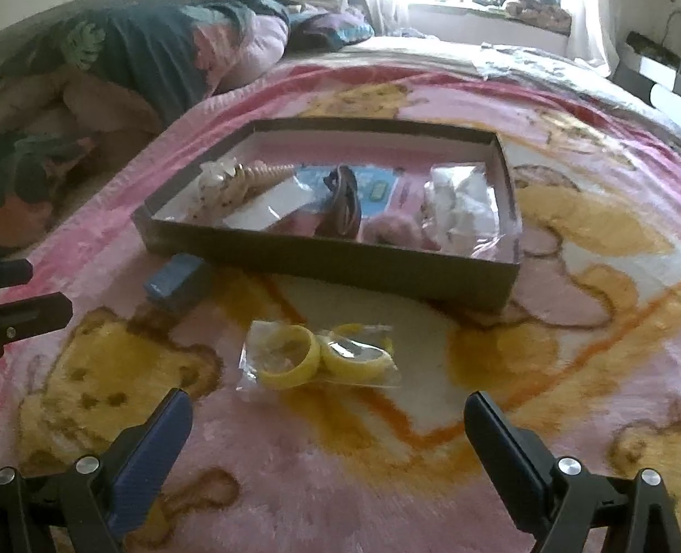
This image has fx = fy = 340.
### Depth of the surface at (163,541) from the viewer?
109mm

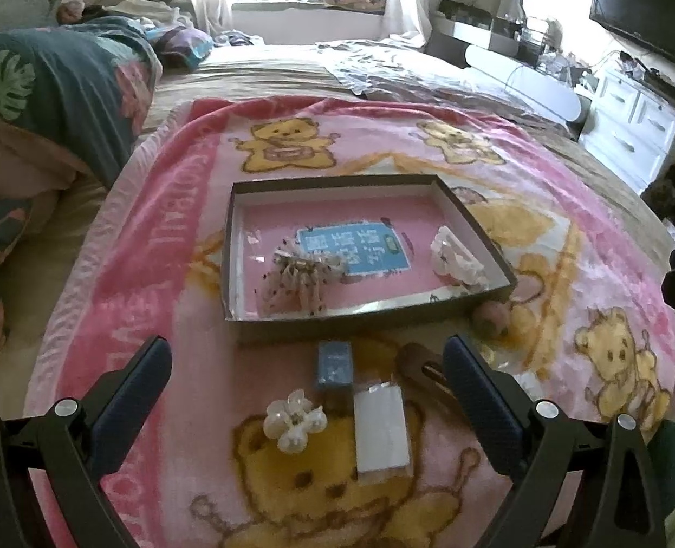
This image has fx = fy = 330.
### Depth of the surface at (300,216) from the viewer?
431mm

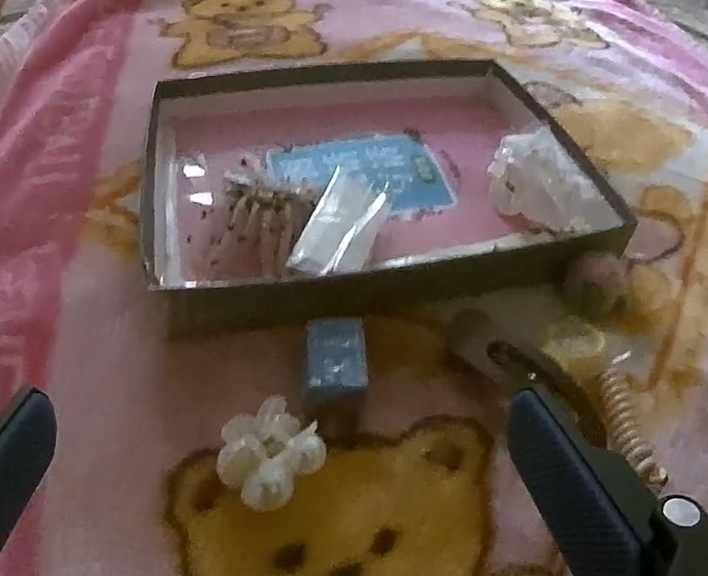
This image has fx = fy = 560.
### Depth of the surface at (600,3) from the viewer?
737mm

